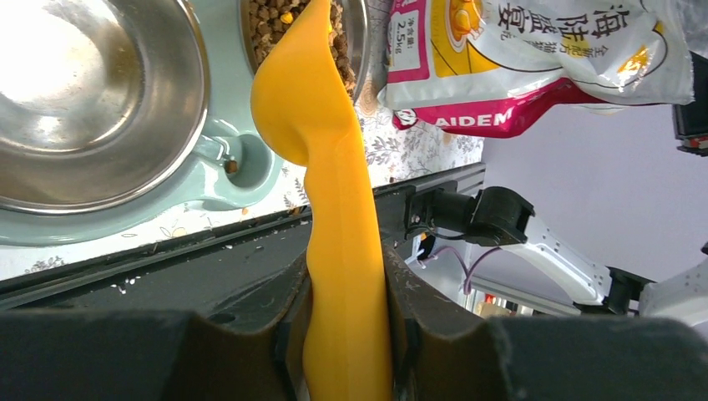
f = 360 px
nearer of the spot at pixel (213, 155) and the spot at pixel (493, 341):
the spot at pixel (493, 341)
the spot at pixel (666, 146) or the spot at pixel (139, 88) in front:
the spot at pixel (139, 88)
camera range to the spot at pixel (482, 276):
36.1 inches
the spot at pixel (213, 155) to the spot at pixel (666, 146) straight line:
31.8 inches
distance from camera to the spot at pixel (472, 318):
2.9 inches
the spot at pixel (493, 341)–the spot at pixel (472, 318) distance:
1.7 inches
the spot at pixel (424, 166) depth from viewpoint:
22.5 inches
